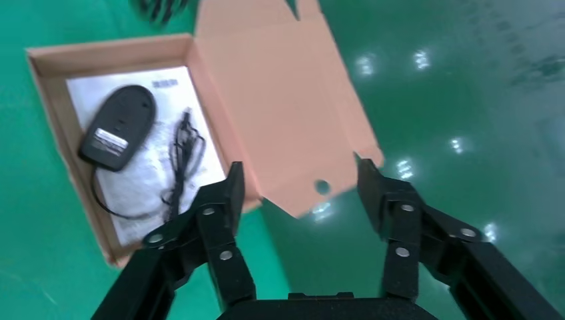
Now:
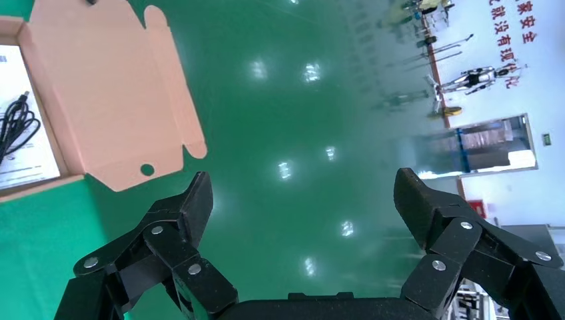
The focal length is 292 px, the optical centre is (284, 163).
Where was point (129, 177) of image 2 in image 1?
[305, 198]
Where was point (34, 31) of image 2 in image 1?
[200, 45]
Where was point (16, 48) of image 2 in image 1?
[184, 69]
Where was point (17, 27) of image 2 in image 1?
[183, 45]
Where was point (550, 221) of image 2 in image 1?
out of view
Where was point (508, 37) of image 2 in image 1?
out of view
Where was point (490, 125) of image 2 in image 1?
out of view
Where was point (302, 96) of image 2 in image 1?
[462, 74]
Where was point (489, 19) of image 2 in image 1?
out of view
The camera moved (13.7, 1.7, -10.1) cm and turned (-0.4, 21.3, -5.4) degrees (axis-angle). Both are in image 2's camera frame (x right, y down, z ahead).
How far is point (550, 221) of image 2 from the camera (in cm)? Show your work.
In image 1: out of view, so can't triangulate
Depth: about 409.3 cm
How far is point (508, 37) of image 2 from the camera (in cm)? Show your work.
In image 1: out of view, so can't triangulate
Depth: about 394.3 cm
